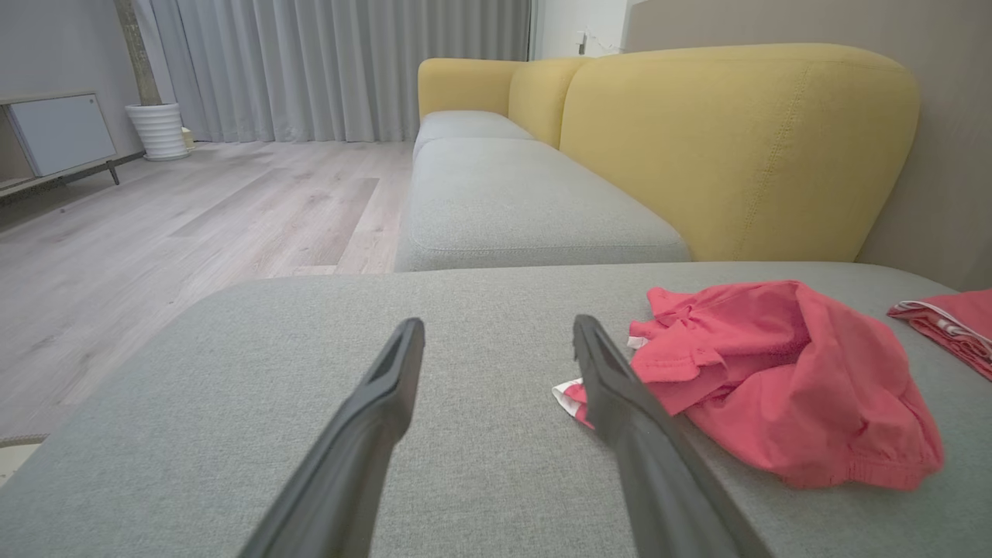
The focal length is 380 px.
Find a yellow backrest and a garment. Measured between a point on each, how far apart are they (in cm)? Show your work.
Yellow backrest: pixel (749, 136), depth ~ 63.3 cm
Garment: pixel (780, 369), depth ~ 25.6 cm
Difference in the image plane ~ 40.1 cm
Depth difference = 63.3 - 25.6 = 37.7 cm
Total distance = sqrt(difference in the image plane**2 + depth difference**2) = sqrt(40.1**2 + 37.7**2) = 55.0 cm
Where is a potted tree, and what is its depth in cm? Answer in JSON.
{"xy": [156, 118], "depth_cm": 253.0}
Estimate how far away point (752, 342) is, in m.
0.27
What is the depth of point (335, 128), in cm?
342.5
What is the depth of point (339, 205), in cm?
186.8
